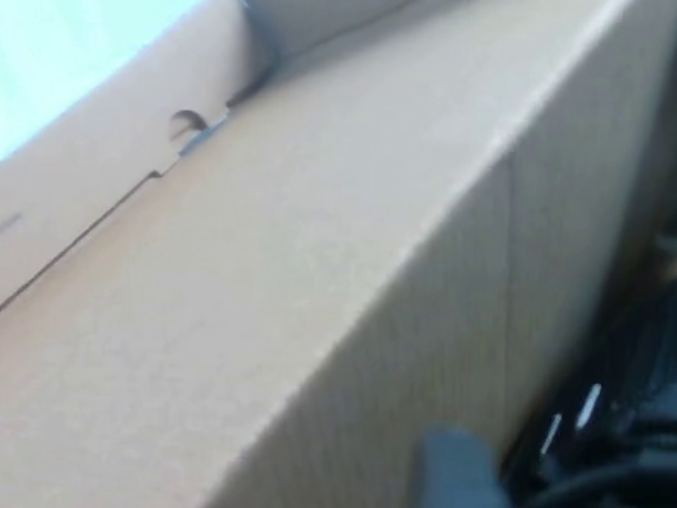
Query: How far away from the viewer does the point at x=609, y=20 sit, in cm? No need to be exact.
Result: Around 23 centimetres.
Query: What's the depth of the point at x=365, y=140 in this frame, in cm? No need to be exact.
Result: Around 25 centimetres.
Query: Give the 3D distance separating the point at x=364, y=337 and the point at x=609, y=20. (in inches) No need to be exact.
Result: Around 4 inches.
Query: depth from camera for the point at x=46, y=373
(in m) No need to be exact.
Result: Around 0.23 metres.
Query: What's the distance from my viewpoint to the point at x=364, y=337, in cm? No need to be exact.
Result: Around 17 centimetres.
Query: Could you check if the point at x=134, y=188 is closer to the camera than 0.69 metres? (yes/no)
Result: Yes.
